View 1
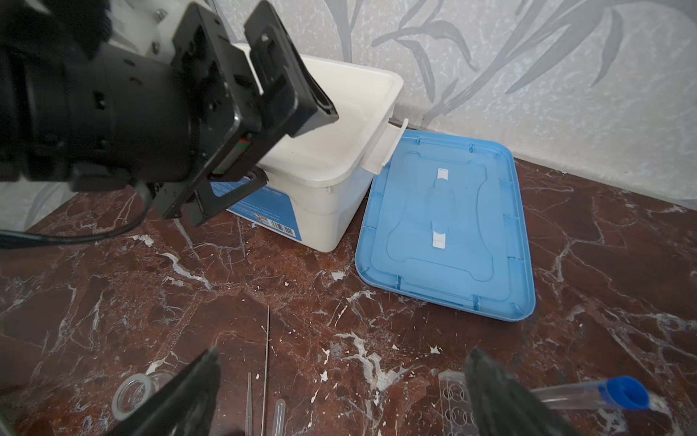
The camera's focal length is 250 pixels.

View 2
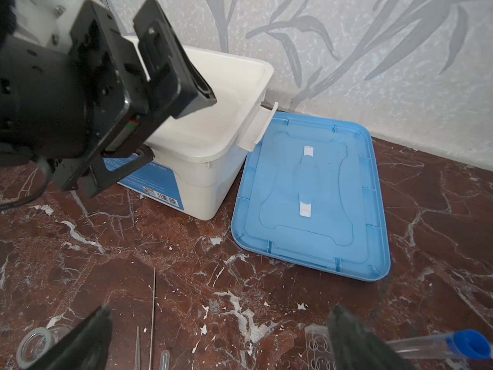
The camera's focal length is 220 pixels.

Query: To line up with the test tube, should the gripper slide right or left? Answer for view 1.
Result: Right
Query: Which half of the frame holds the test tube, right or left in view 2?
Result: Right
